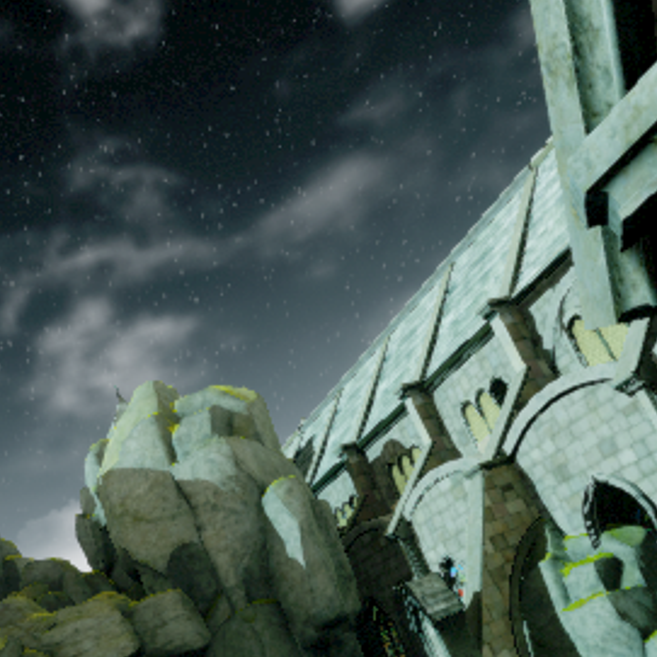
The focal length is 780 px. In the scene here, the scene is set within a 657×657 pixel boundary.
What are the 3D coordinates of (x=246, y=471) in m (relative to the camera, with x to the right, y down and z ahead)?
(-3.18, 5.55, 28.72)

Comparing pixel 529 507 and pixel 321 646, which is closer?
pixel 529 507

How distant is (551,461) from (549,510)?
1.47 meters

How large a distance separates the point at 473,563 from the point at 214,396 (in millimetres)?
14724

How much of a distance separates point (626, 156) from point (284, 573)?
87.8ft

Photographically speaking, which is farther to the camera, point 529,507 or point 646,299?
point 529,507

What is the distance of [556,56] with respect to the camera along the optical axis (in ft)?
9.55

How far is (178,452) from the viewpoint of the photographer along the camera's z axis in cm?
3074

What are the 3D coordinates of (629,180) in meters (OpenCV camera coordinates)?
(0.88, -0.42, 2.51)

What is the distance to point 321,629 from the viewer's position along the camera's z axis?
26.6m

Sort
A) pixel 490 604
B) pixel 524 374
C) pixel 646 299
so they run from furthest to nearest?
pixel 524 374 → pixel 490 604 → pixel 646 299

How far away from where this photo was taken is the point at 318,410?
47.7m

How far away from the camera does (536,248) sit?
90.9ft

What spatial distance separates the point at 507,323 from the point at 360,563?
1165 cm

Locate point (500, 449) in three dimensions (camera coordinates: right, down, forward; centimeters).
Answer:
(504, 378, 2352)

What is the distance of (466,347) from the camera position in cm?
2894

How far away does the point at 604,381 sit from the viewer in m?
20.4

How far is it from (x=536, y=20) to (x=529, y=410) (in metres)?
20.4

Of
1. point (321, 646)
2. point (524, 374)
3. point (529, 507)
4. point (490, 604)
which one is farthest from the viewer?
point (321, 646)

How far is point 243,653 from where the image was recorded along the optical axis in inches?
1020

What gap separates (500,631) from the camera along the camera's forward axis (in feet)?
66.1

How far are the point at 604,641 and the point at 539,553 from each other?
3122 millimetres
